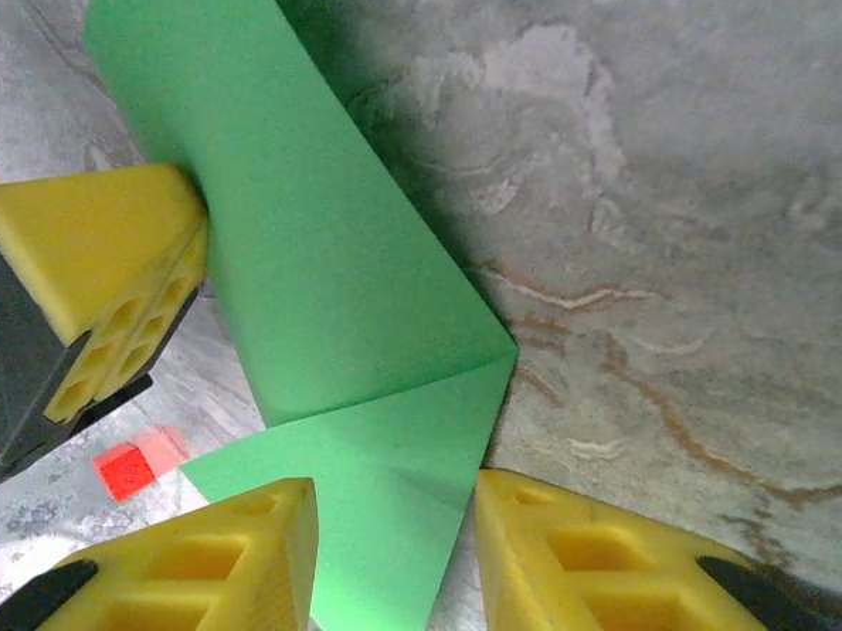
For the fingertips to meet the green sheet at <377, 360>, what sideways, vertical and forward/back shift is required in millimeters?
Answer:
Move 3 mm left, 19 mm up and 14 mm forward.
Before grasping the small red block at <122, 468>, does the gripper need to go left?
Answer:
yes
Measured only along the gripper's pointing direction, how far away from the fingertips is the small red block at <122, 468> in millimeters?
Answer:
That'd be 247 mm.
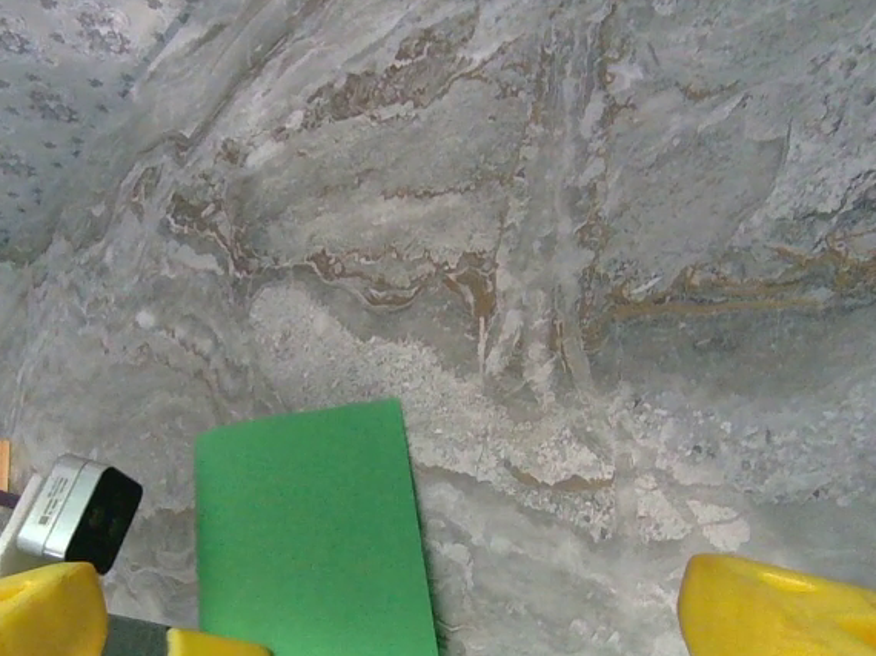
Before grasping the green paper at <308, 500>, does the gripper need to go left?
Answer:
yes
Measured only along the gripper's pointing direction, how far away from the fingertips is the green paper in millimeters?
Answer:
That'd be 145 mm.
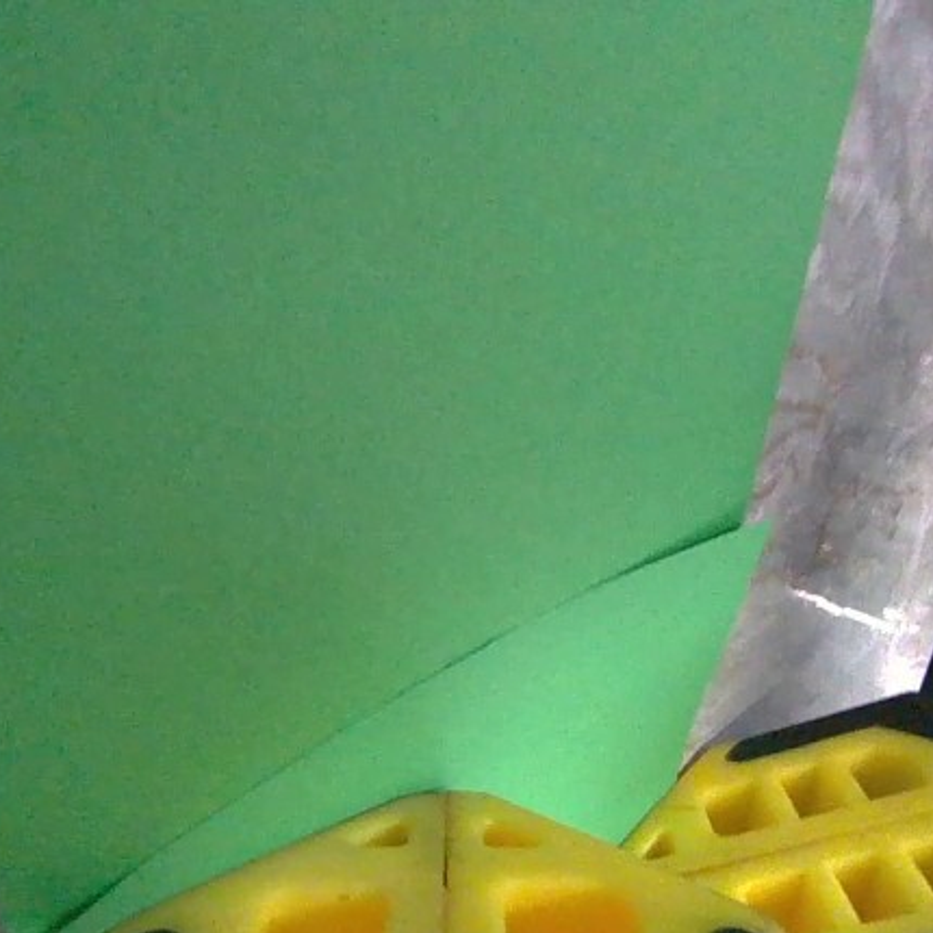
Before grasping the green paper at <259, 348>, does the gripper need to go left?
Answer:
yes
